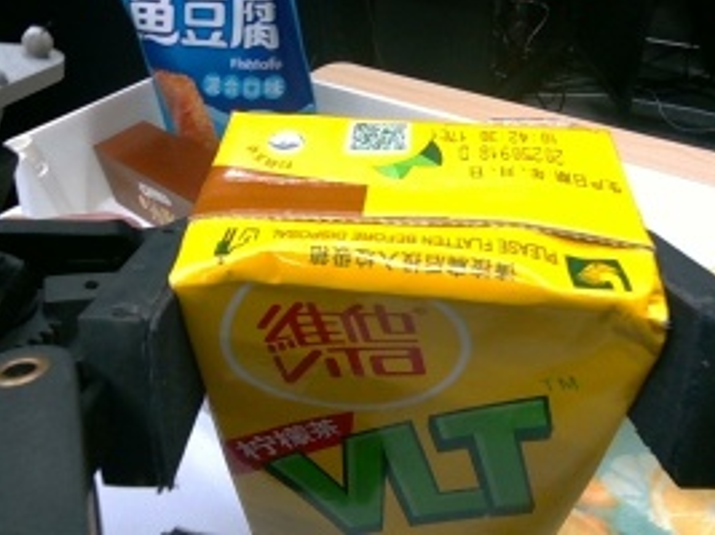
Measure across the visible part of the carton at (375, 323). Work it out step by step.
Actual span ≈ 5.7 cm
Endpoints: (186, 323), (668, 323)
Span in pixels = 668 − 186 = 482 px
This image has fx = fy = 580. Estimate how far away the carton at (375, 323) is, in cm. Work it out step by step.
Distance from the camera = focal length × actual span ÷ span in pixels = 580 × 5.7 ÷ 482 = 6.9 cm
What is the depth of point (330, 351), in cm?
7.3
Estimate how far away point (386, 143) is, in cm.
7.9
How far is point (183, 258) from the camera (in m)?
0.068
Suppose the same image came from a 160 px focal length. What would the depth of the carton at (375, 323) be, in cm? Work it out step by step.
Distance from the camera = focal length × actual span ÷ span in pixels = 160 × 5.7 ÷ 482 = 1.9 cm
